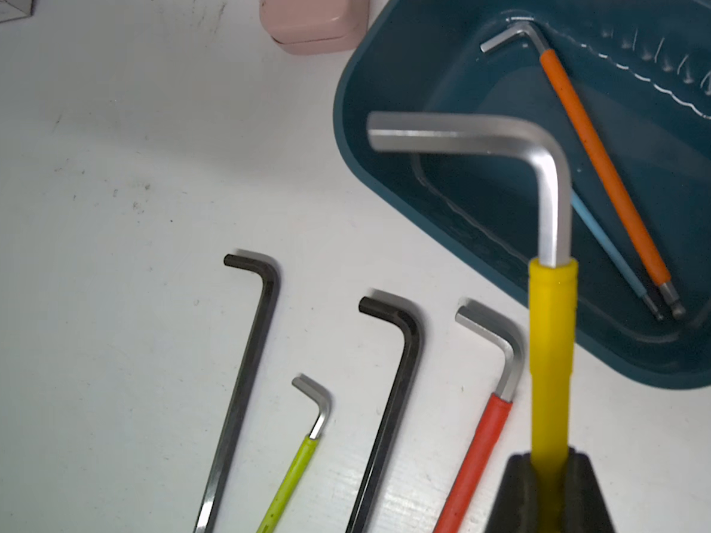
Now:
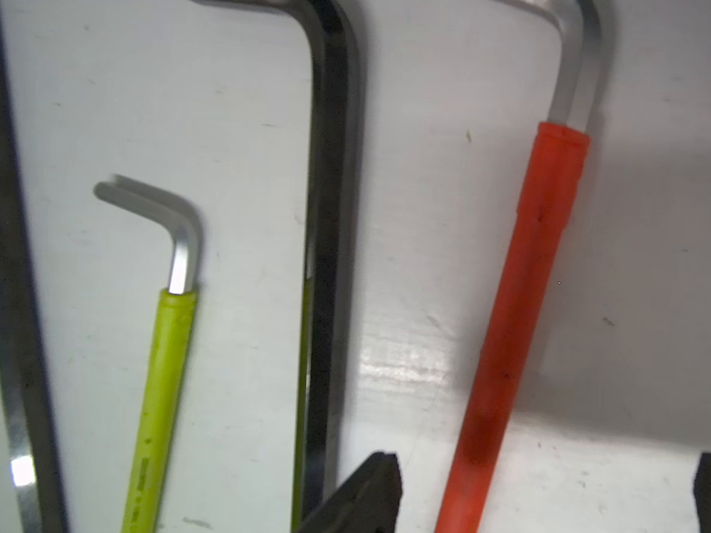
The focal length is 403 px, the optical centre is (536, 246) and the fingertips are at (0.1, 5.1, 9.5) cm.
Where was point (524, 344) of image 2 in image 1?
[469, 499]
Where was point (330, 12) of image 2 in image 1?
[414, 327]
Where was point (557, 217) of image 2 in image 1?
[493, 436]
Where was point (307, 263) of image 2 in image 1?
[378, 434]
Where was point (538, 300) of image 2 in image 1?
[478, 477]
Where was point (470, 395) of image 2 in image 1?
[437, 522]
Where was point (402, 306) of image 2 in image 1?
[414, 465]
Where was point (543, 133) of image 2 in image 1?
[492, 397]
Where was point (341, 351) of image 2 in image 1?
[380, 484]
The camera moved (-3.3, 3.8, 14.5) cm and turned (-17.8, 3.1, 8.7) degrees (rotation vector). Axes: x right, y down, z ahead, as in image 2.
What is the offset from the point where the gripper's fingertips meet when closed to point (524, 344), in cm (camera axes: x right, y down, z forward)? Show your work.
Same point in image 1: (469, 499)
Lens distortion: small, but non-square pixels can throw off triangulation
Depth by eye ≈ 11.2 cm
Right of the camera ≈ -0.4 cm
Down from the camera ≈ 2.5 cm
Offset = (right, down, depth) - fingertips = (-0.4, 2.5, 11.2) - (0.1, 5.1, 9.5) = (-0.5, -2.6, 1.7) cm
Between the fingers? no
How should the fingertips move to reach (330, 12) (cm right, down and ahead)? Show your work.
Same point in image 1: (414, 327)
Lens distortion: small, but non-square pixels can throw off triangulation
Depth by eye ≈ 10.2 cm
Right of the camera ≈ -5.3 cm
Down from the camera ≈ -5.6 cm
Offset = (right, down, depth) - fingertips = (-5.3, -5.6, 10.2) - (0.1, 5.1, 9.5) = (-5.4, -10.7, 0.7) cm
Between the fingers? no
